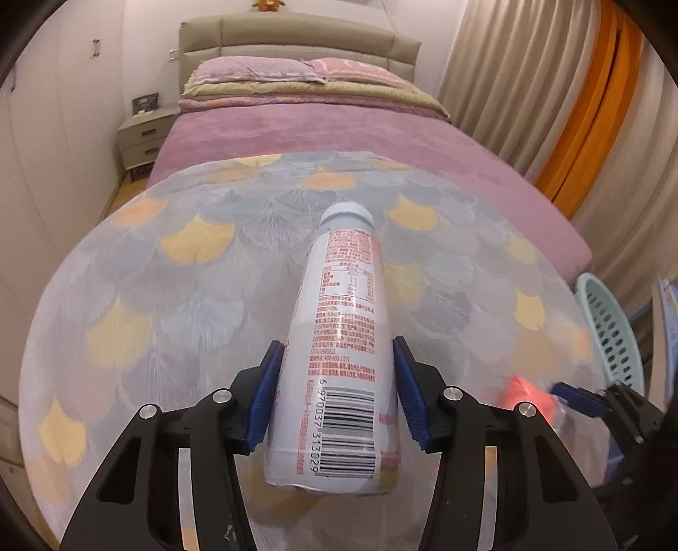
What is the distance between the camera and the purple cover at [339, 135] in centimetres? Just the number.
Answer:
84.9
What is the distance between the camera and the round patterned table at [169, 305] in centimetres? Just the number.
Answer:
14.9
What is the distance between the camera and the nightstand at [142, 142] in centimetres? Just the number.
Answer:
118.6
